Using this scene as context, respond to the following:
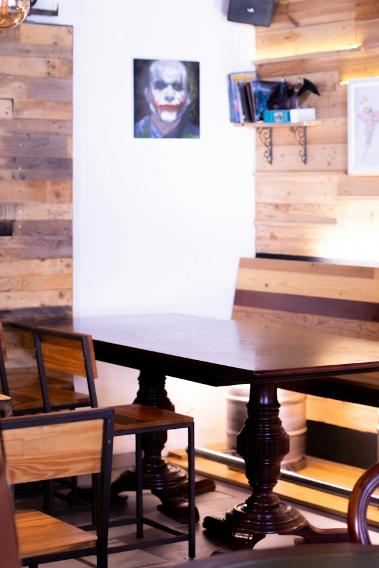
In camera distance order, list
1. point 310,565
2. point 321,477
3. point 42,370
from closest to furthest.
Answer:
point 310,565
point 42,370
point 321,477

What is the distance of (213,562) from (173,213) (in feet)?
15.0

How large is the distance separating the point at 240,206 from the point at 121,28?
129cm

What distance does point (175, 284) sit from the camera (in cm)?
639

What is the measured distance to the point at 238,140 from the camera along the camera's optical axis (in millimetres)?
6530

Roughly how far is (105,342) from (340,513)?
136cm

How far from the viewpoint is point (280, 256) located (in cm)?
645

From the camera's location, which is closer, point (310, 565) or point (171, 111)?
point (310, 565)

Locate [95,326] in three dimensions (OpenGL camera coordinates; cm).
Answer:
(-46, -21, -527)

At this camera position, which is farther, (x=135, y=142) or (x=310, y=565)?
(x=135, y=142)

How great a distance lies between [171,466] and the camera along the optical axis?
17.7ft

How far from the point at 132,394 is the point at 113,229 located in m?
0.95

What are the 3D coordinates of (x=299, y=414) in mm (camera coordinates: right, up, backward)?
(587, -695, -5753)

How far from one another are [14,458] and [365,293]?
129 inches

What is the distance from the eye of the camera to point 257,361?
13.1 ft

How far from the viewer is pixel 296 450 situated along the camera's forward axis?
228 inches

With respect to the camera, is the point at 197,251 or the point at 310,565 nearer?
the point at 310,565

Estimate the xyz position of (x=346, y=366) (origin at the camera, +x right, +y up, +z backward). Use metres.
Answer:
(0.58, -0.30, -3.97)

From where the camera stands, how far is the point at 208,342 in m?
4.59

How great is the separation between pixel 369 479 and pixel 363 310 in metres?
3.50

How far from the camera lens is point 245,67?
651 centimetres

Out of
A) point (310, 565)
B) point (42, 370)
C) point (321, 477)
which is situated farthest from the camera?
point (321, 477)

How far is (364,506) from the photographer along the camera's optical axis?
2232mm
